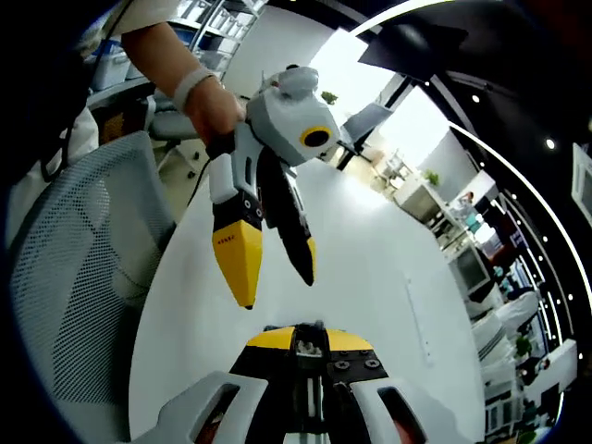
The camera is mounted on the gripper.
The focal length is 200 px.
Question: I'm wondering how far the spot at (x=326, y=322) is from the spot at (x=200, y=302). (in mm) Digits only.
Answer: 200

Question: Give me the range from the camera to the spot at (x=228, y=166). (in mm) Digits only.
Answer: 112

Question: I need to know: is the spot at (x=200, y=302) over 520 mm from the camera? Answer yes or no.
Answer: No

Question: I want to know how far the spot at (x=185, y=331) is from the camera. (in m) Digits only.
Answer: 0.184

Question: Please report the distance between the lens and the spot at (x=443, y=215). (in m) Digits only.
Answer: 3.531

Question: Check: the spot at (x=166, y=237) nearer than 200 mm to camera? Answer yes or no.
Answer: No

